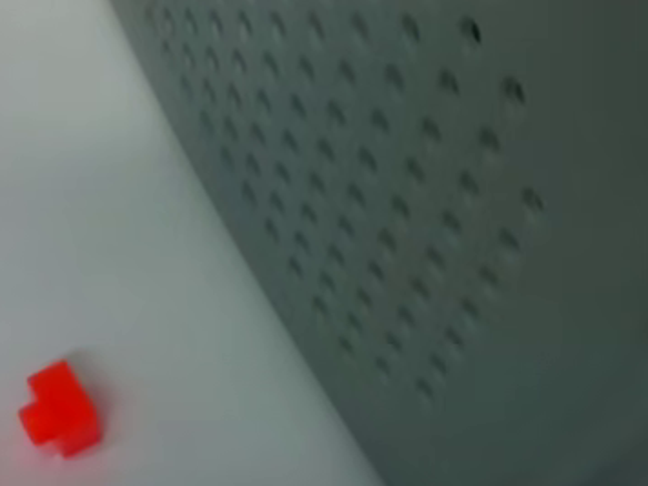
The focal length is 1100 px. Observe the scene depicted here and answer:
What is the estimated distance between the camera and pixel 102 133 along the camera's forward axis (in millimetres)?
291

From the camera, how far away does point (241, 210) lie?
248 millimetres

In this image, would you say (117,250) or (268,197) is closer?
(268,197)

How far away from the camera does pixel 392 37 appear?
16.2 centimetres

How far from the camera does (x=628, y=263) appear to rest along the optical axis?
0.134 m

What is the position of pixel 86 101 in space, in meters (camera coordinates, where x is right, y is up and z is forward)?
(-0.063, 0.038, 0.296)

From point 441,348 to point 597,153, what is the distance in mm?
63

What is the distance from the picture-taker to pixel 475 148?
0.153m

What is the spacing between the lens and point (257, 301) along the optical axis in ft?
0.892

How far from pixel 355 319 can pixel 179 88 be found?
78mm

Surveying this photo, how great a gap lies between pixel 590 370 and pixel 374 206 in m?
0.050

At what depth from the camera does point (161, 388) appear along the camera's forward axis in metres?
0.257

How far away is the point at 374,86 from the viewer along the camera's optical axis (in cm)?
17.2

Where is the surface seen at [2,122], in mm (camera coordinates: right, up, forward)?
(-84, 31, 288)

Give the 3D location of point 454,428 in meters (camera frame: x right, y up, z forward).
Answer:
(0.023, -0.033, 0.195)

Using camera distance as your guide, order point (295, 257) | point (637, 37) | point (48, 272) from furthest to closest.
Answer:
point (48, 272) > point (295, 257) > point (637, 37)

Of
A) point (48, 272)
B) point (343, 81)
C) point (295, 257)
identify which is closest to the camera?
point (343, 81)

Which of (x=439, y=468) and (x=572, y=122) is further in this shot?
(x=439, y=468)

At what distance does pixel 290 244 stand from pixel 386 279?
0.129 feet

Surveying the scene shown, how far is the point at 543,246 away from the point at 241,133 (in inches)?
3.79

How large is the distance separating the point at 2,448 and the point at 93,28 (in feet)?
0.407

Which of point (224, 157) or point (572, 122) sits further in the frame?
point (224, 157)

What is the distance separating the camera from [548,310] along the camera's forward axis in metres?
0.153
